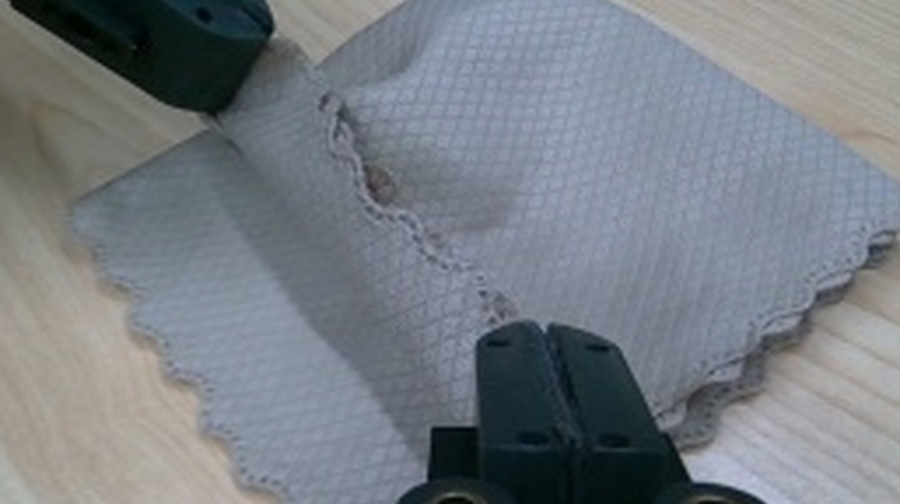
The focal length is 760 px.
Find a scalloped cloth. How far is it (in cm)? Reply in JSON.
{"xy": [513, 166], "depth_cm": 14.4}
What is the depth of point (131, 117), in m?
0.184
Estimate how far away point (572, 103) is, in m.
0.150
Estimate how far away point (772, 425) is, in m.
0.128
